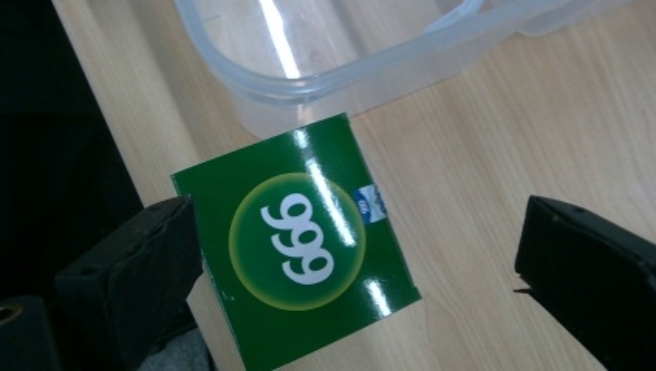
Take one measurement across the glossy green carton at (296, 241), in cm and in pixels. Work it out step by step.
Physical span ≈ 8.4 cm
Endpoints: (258, 143), (335, 340)
Span in the image = √((335 - 258)² + (340 - 143)²) = 212 px
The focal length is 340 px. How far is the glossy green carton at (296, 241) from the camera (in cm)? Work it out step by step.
Depth = focal length · physical span / span in the image = 340 · 8.4 / 212 = 13.5 cm
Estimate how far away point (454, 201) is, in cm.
23.2
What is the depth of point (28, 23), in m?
0.22
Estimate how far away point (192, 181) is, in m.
0.13
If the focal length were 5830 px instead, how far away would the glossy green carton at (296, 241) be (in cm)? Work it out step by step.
Depth = focal length · physical span / span in the image = 5830 · 8.4 / 212 = 231.0 cm
